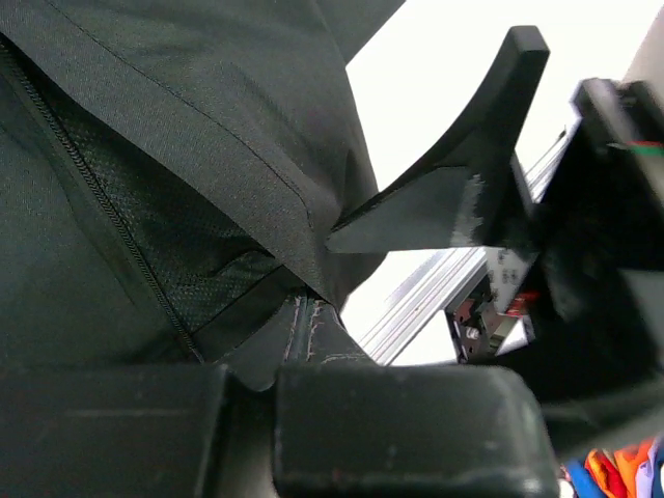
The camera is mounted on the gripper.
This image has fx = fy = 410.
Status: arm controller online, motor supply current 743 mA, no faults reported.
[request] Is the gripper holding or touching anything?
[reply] Yes, it appears to be gripping or touching the edge of a piece of black fabric.
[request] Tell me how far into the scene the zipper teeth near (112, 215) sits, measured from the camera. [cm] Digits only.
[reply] 19.4
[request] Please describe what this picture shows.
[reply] A close-up from a gripper's camera shows black fabric with a zipper next to dark gripper parts, with a white surface and some colorful items in the background.
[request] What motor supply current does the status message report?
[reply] 743 mA
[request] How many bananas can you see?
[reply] There are no bananas in view.
